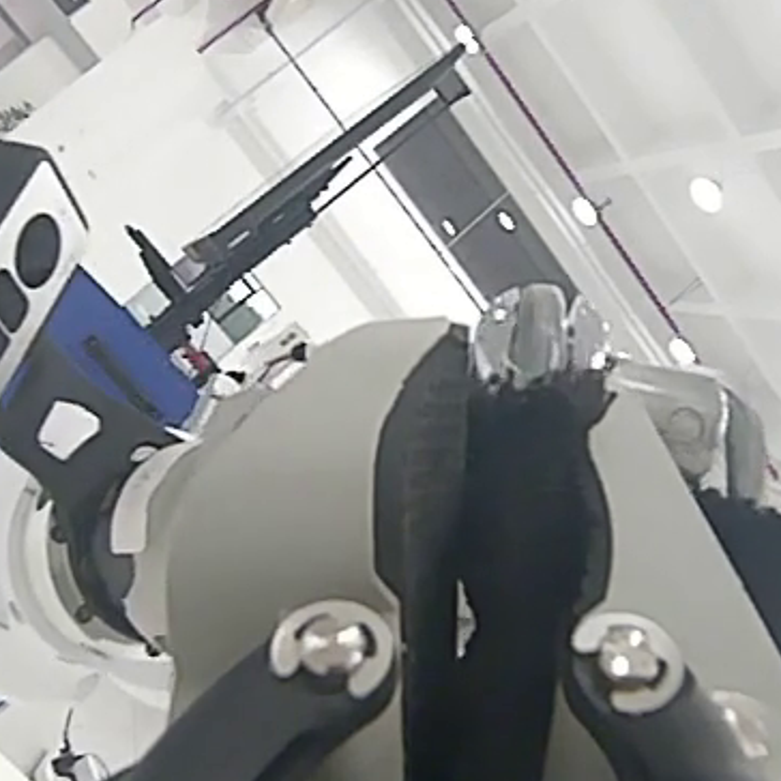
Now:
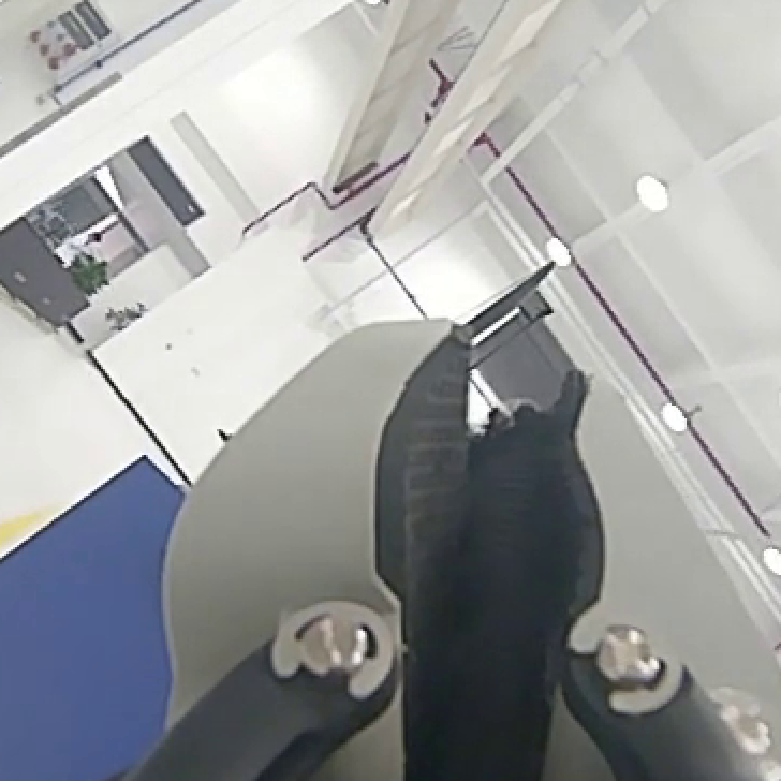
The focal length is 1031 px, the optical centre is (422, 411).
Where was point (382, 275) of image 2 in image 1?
[283, 67]
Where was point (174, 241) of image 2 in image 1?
[58, 32]
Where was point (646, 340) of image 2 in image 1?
[557, 131]
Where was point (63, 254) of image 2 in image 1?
out of view
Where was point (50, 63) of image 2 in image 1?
out of view
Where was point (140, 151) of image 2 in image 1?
out of view
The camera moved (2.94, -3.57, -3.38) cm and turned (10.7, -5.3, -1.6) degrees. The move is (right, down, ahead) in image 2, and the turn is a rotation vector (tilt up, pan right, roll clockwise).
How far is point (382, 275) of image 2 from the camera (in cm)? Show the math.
Same point in image 1: (283, 67)
Lens distortion: small
With the camera's turn undone = (283, 67) rotated by (-10.7, 5.3, 1.6) degrees = (390, 270)
Disparity in x = 390 - 382 = 8 px, too small to triangulate
Depth ≈ 695.1 cm
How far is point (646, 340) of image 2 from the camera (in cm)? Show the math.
Same point in image 1: (557, 131)
Lens distortion: small
With the camera's turn undone = (557, 131) rotated by (-10.7, 5.3, 1.6) degrees = (655, 332)
Disparity in x = 655 - 646 = 9 px, too small to triangulate
Depth ≈ 682.2 cm
